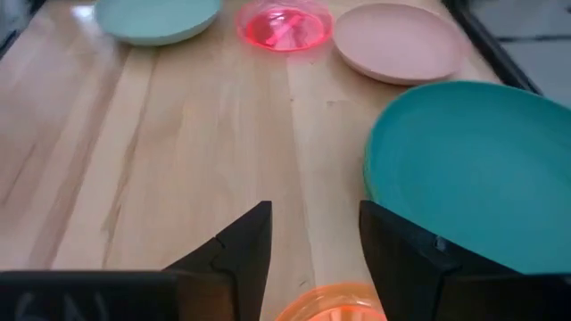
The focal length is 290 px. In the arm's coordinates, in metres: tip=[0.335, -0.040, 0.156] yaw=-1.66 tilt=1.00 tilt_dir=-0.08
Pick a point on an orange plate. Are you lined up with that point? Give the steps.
Orange plate: pixel (335, 302)
Where the gripper would land if it went straight down: (301, 300)
Gap right in the image ≈ 0.028 m
Gap up in the image ≈ -0.001 m
Image right, in the arm's axes = (cos(yaw), sin(yaw)) = (cos(-1.66), sin(-1.66)) = (-0.089, -0.996)
Image up, in the arm's axes = (-sin(yaw), cos(yaw)) = (0.996, -0.089)
Move = gap right · image right + gap up · image up = 0.028 · (-0.089, -0.996) + (-0.001) · (0.996, -0.089) = (-0.003, -0.028) m
Target = tip + move = (0.335, -0.040) + (-0.003, -0.028) = (0.332, -0.068) m
Length of the move = √((-0.003)² + (-0.028)²) = 0.028 m
Lined up (within 0.02 m)? 0.028 ≥ 0.02, so no
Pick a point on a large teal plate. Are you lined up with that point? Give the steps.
Large teal plate: pixel (472, 169)
Where the gripper would land if it went straight down: (301, 300)
Gap right in the image ≈ 0.180 m
Gap up in the image ≈ 0.123 m
Image right, in the arm's axes = (cos(yaw), sin(yaw)) = (cos(-1.66), sin(-1.66)) = (-0.089, -0.996)
Image up, in the arm's axes = (-sin(yaw), cos(yaw)) = (0.996, -0.089)
Move = gap right · image right + gap up · image up = 0.180 · (-0.089, -0.996) + 0.123 · (0.996, -0.089) = (0.106, -0.190) m
Target = tip + move = (0.335, -0.040) + (0.106, -0.190) = (0.441, -0.230) m
Length of the move = √(0.106² + (-0.190)²) = 0.218 m
Lined up (within 0.02 m)? 0.218 ≥ 0.02, so no
